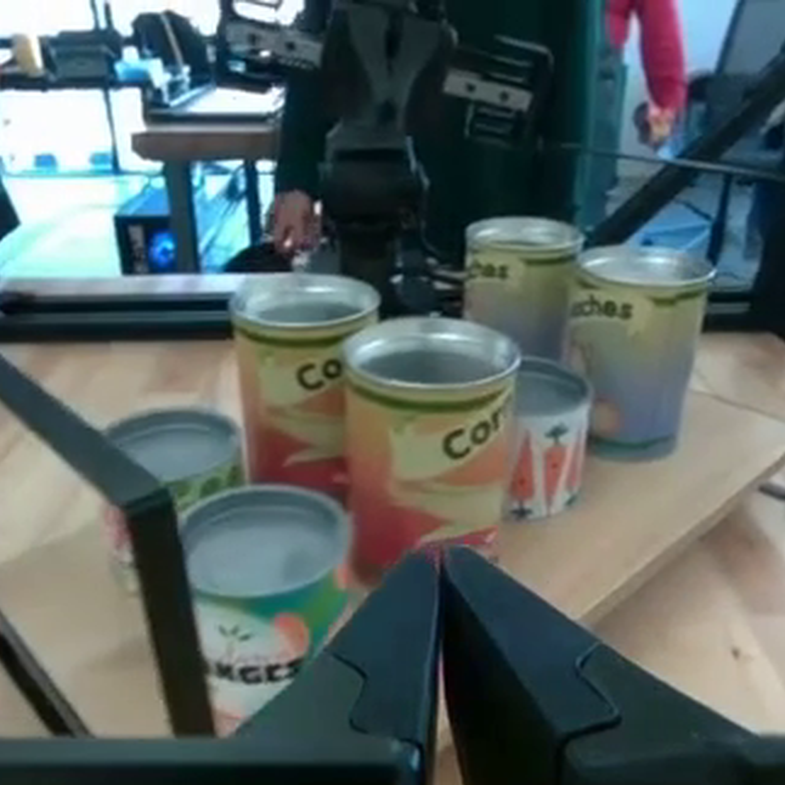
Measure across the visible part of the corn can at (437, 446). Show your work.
Real size ≈ 6.2 cm
Edge pixels: (348, 449), (511, 445)
Size in the image = √((511 − 348)² + (449 − 445)²) = 163 px
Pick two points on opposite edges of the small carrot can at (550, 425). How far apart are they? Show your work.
Real size ≈ 7.7 cm
Edge pixels: (542, 516), (557, 364)
Size in the image = √((557 − 542)² + (516 − 364)²) = 153 px
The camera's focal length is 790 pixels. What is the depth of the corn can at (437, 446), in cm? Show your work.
Distance from the camera = focal length × real size / size in the image = 790 × 6.2 / 163 = 30.0 cm
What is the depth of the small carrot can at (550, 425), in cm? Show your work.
Distance from the camera = focal length × real size / size in the image = 790 × 7.7 / 153 = 39.8 cm
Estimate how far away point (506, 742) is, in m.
0.074
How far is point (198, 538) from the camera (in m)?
0.281
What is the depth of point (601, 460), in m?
0.422
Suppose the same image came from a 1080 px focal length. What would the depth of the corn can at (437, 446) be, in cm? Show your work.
Distance from the camera = focal length × real size / size in the image = 1080 × 6.2 / 163 = 41.1 cm
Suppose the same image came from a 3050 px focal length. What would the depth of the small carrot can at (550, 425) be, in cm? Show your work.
Distance from the camera = focal length × real size / size in the image = 3050 × 7.7 / 153 = 153.5 cm
